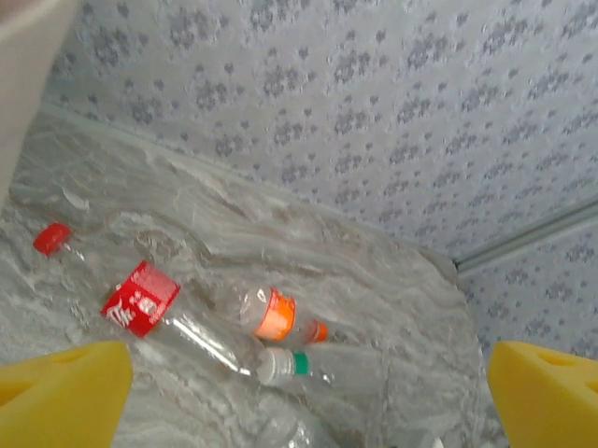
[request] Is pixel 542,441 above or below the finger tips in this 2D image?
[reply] below
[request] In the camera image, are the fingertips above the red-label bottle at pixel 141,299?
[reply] no
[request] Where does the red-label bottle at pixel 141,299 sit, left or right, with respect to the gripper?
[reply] left
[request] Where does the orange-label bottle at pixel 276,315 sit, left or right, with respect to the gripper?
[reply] left
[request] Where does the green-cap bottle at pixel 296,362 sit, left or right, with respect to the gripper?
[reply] left
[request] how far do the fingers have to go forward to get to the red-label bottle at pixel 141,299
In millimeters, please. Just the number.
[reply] 194
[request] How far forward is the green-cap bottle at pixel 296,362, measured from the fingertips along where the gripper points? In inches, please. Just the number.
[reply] 9.2
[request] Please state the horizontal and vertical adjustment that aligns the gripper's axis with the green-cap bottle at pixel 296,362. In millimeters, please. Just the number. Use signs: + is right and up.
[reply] [-12, -245]
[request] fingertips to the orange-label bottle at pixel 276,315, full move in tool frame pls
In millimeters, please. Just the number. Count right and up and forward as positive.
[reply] [-35, -201, 261]
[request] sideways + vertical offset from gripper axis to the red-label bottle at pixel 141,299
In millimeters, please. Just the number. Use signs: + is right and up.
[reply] [-148, -128]
